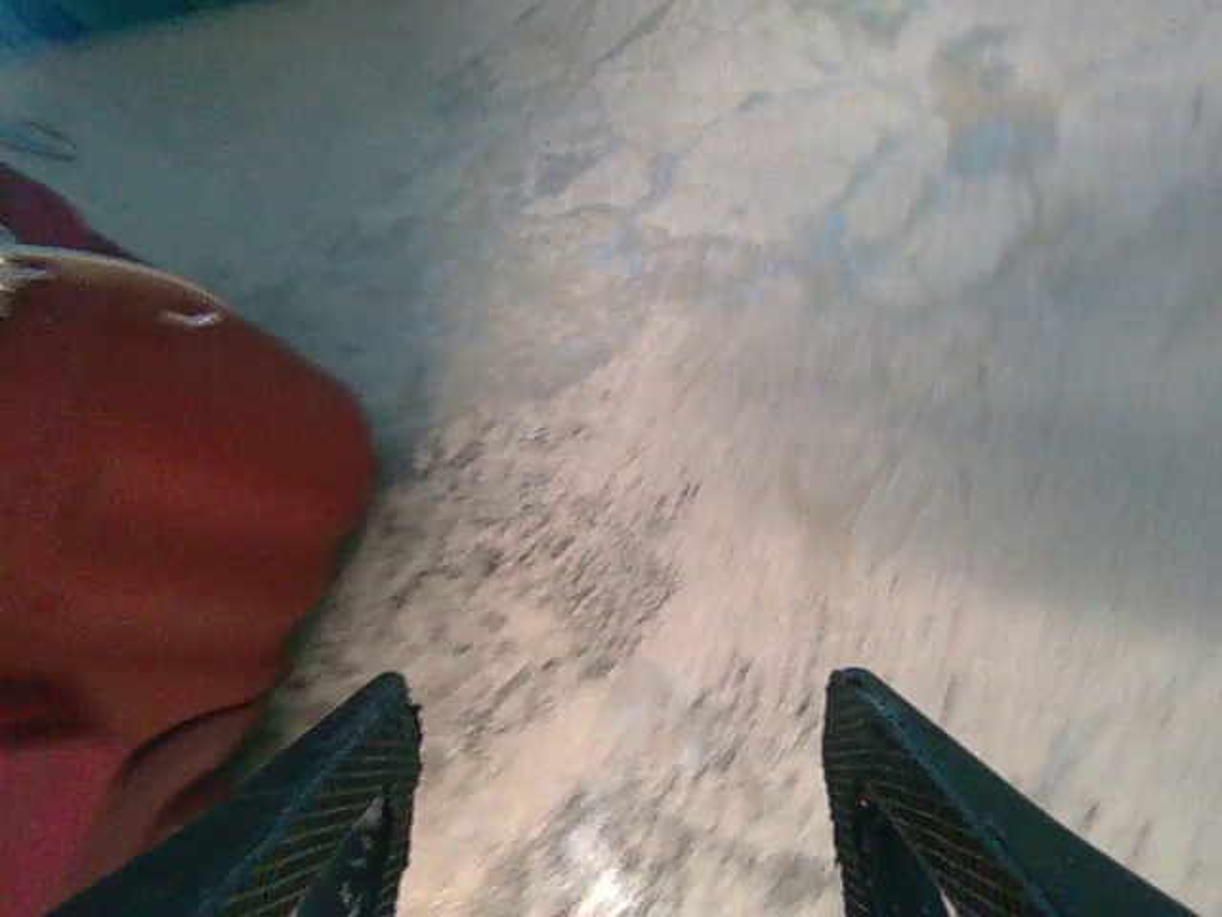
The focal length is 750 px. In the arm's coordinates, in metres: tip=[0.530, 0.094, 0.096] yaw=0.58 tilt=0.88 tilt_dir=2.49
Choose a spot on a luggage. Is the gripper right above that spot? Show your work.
Luggage: pixel (155, 537)
Going straight down, the gripper lands at: (768, 709)
Gap right in the picture ≈ -0.111 m
Gap up in the picture ≈ 0.035 m
Picture right, in the arm's axes = (cos(yaw), sin(yaw)) = (cos(0.58), sin(0.58)) = (0.836, 0.548)
Picture up, in the arm's axes = (-sin(yaw), cos(yaw)) = (-0.548, 0.836)
Move = gap right * picture right + gap up * picture up = -0.111 * (0.836, 0.548) + 0.035 * (-0.548, 0.836) = (-0.112, -0.032) m
Target = tip + move = (0.530, 0.094) + (-0.112, -0.032) = (0.418, 0.062) m
Distance to move = sqrt((-0.112)^2 + (-0.032)^2) = 0.116 m
Lined up (within 0.02 m)? 0.116 >= 0.02, so no
